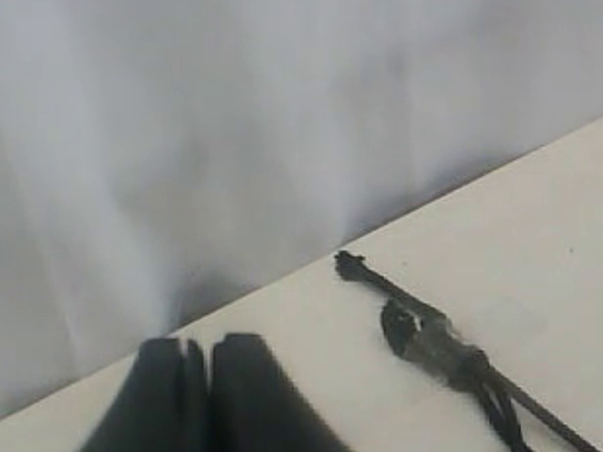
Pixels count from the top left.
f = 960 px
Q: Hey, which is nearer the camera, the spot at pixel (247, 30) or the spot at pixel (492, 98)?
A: The spot at pixel (247, 30)
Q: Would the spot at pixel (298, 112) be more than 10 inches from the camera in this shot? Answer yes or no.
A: Yes
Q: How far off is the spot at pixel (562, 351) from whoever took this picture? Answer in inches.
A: 21.8 inches
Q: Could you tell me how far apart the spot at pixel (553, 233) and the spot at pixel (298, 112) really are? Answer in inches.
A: 7.2 inches
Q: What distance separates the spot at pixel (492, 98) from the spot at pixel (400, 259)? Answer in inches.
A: 5.1 inches
